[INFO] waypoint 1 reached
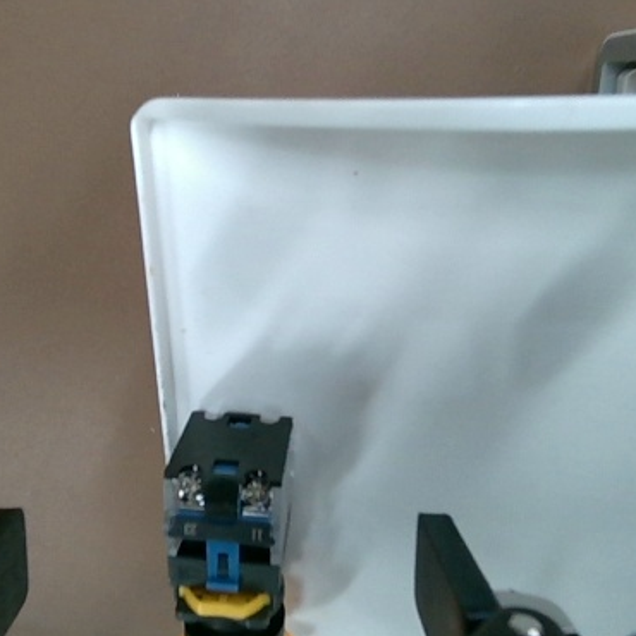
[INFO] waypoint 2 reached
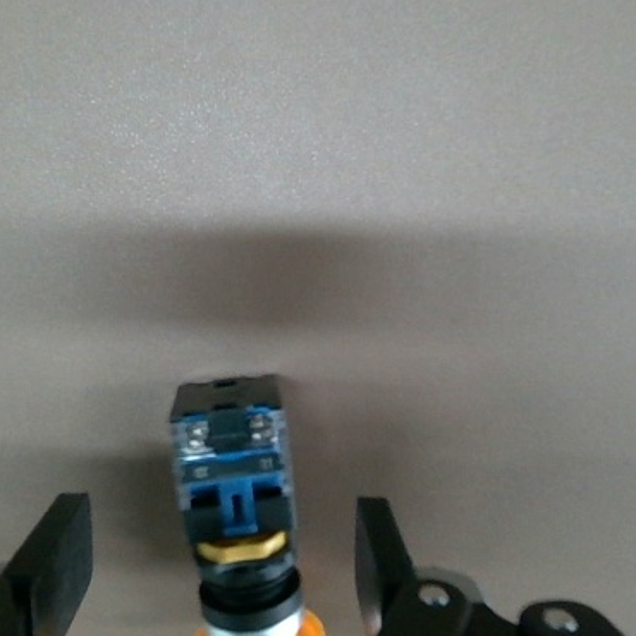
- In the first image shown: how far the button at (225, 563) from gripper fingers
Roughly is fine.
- I'd put it at 23 millimetres.
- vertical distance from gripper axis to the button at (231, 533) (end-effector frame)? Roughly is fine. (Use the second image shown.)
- I'd say 6 millimetres down.
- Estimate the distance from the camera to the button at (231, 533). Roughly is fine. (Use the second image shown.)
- 174 millimetres.
